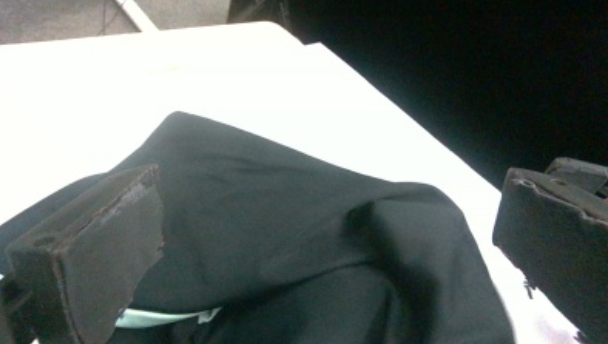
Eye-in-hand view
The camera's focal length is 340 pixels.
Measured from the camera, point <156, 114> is 299mm away.
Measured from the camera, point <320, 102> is 414mm away.
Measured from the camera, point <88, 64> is 335mm away.
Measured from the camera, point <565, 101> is 878mm away.
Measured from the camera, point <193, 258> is 184mm away.
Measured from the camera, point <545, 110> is 912mm away.
